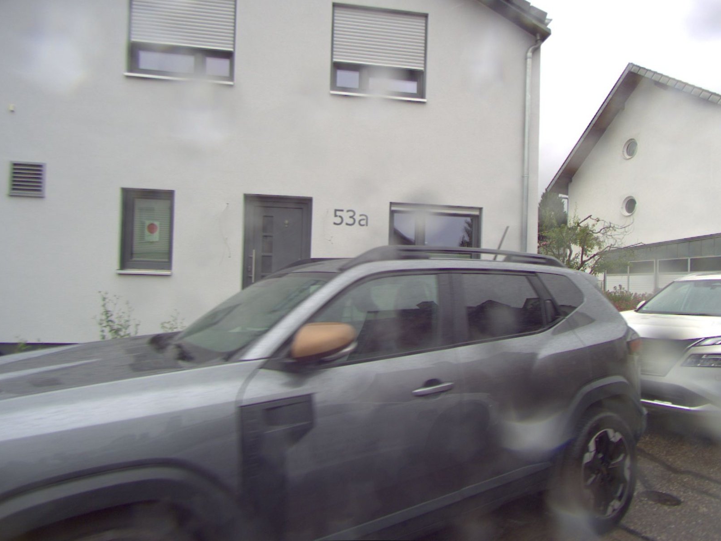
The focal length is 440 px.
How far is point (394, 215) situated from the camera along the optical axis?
287 inches

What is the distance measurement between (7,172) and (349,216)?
5.03m

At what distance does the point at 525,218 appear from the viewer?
7.50 m

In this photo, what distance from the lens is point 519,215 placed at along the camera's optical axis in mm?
7369

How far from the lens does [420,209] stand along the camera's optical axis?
24.2 ft

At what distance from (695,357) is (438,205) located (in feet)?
13.9

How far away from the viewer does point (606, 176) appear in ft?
80.3

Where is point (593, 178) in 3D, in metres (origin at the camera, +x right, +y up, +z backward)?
(13.60, 5.17, -25.47)

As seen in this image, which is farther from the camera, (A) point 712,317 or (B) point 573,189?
(B) point 573,189

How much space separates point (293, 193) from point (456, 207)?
2.71 metres

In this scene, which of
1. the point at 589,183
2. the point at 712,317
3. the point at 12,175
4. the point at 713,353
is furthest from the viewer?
the point at 589,183

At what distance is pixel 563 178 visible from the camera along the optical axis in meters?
27.9

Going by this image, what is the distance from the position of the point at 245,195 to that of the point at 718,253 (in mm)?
17058

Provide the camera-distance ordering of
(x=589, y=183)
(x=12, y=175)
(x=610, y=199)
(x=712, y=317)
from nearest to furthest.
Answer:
(x=712, y=317), (x=12, y=175), (x=610, y=199), (x=589, y=183)

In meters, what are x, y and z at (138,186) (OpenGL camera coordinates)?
(-3.35, 1.22, -6.84)

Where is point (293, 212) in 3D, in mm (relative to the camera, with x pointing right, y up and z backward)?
(-1079, 902, -7240)

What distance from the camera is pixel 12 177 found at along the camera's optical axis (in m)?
6.69

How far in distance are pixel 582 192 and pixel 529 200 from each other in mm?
21760

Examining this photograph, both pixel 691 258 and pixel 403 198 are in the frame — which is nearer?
pixel 403 198

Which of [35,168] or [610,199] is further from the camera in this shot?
[610,199]

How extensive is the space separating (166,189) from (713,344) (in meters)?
7.09

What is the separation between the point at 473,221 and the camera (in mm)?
7496

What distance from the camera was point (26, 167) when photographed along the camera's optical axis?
6.69 m
